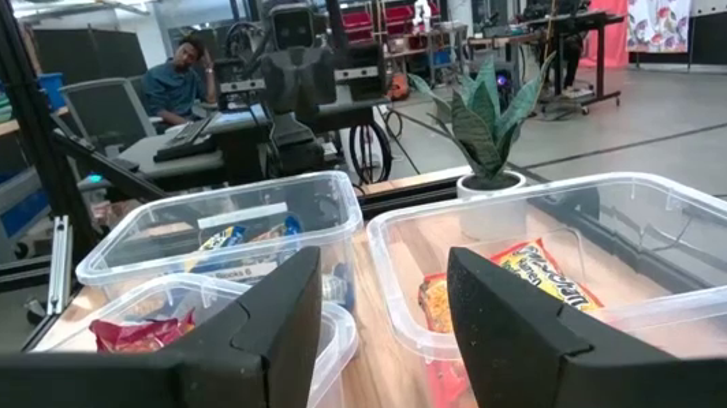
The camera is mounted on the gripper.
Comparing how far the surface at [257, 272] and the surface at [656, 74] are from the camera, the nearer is the surface at [257, 272].
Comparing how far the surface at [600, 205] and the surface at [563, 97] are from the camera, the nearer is the surface at [600, 205].
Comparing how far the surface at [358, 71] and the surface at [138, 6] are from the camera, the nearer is the surface at [358, 71].
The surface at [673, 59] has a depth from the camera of 5.50 metres.
